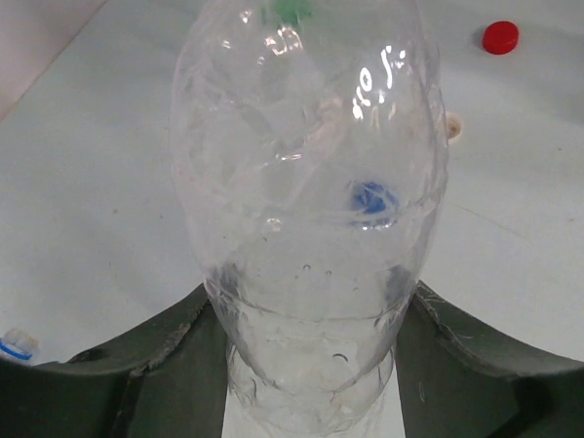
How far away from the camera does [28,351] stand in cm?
38.7

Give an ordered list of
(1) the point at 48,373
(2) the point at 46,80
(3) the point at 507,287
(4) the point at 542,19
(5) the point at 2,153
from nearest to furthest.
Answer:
(1) the point at 48,373 < (3) the point at 507,287 < (4) the point at 542,19 < (5) the point at 2,153 < (2) the point at 46,80

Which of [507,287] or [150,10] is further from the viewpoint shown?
[150,10]

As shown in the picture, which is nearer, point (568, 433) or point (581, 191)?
point (568, 433)

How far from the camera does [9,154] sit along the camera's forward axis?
0.53 metres

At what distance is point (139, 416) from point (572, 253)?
1.090ft

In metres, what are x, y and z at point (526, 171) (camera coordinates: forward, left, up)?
(0.333, -0.196, 0.040)

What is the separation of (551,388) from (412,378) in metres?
0.07

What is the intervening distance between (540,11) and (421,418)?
0.44 m

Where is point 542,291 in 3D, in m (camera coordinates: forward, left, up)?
(0.295, -0.186, -0.053)

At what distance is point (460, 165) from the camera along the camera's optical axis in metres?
0.35

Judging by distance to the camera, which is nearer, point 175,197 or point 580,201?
point 580,201

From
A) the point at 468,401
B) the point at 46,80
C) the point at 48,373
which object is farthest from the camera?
the point at 46,80

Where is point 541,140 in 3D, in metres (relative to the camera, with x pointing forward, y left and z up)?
(0.340, -0.213, 0.067)

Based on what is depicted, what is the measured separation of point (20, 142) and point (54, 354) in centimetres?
28.1

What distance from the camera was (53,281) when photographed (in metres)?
0.43

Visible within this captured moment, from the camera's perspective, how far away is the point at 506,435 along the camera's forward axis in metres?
0.06

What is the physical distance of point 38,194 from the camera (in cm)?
49.0

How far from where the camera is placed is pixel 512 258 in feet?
1.02

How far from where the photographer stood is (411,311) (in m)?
0.11

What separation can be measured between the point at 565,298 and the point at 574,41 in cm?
24.5

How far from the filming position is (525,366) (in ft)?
0.20

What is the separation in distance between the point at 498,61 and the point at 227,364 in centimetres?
38.7
